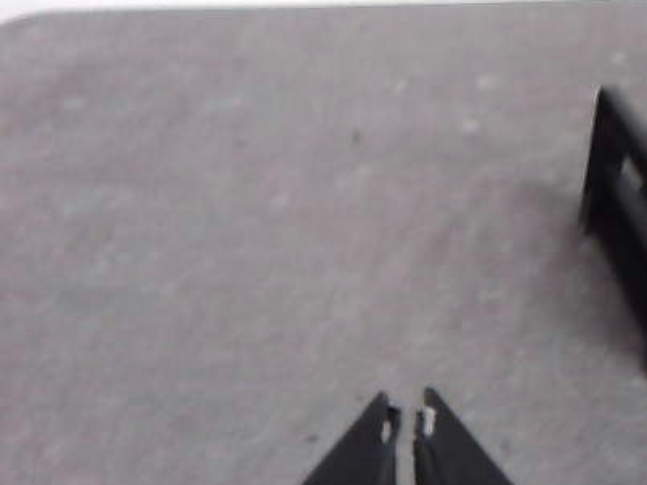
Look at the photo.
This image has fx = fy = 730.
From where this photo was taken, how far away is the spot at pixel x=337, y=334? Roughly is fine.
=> 0.33 m
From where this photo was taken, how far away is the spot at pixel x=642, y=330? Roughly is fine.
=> 0.30 m
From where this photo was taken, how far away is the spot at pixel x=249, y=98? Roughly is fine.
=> 0.54 m
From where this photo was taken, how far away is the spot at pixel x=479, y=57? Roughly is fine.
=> 0.57 m
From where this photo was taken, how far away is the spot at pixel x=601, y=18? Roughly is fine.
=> 0.63 m
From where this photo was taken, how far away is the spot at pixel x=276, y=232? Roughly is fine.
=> 0.40 m
